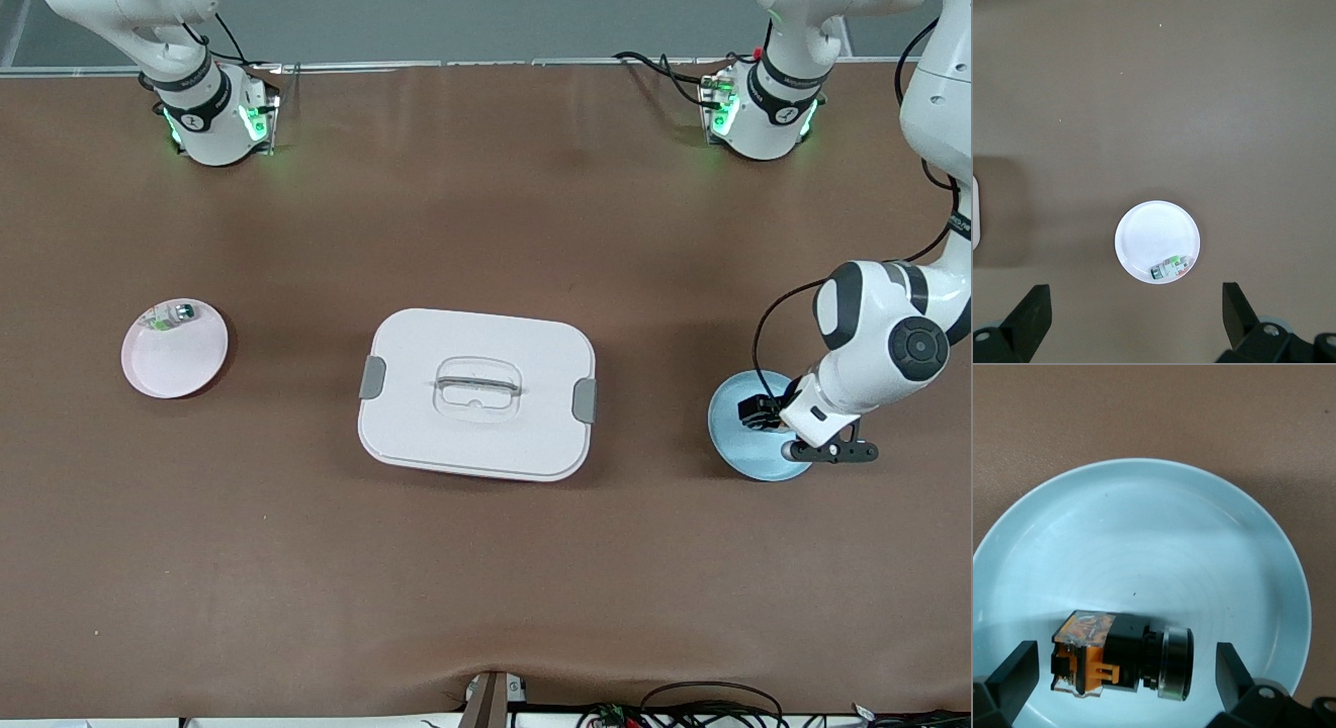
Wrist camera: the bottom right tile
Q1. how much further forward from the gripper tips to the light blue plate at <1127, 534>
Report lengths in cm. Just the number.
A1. 0.6

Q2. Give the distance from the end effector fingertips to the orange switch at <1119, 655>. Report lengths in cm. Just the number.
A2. 2.6

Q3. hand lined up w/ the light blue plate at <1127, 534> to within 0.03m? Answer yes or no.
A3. no

